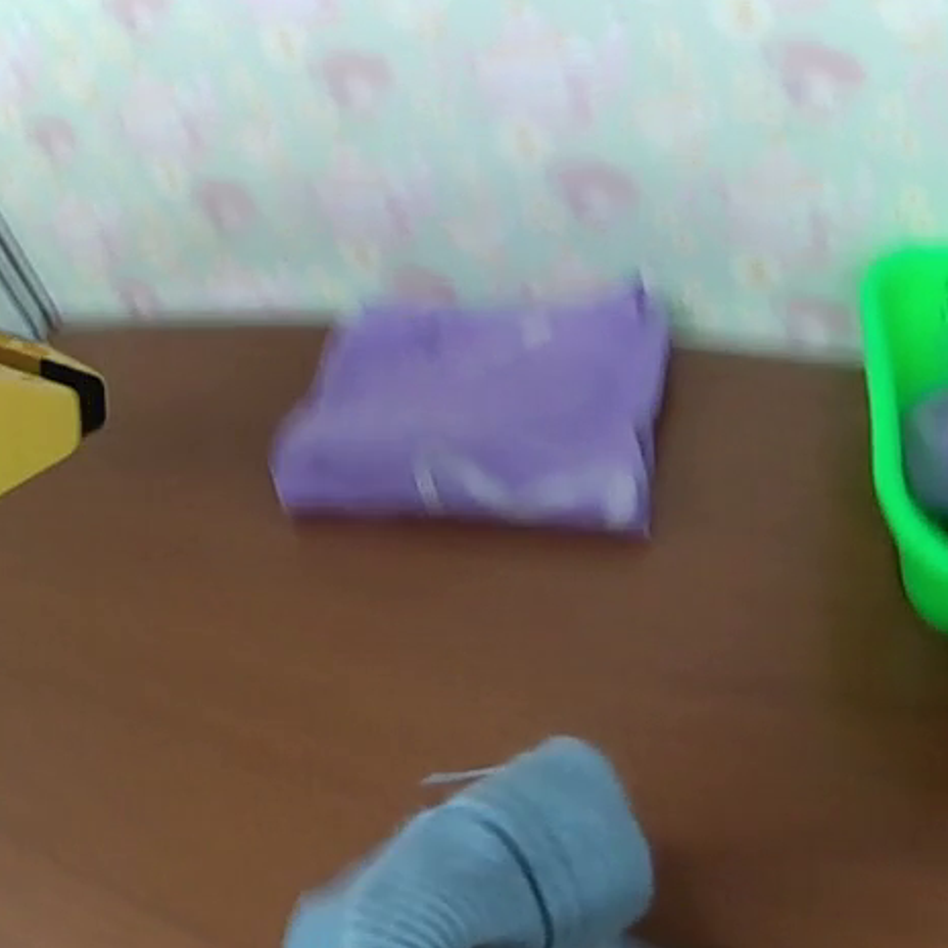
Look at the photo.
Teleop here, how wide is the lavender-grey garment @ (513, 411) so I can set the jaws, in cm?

22.8 centimeters

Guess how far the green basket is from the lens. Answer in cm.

46.6 centimeters

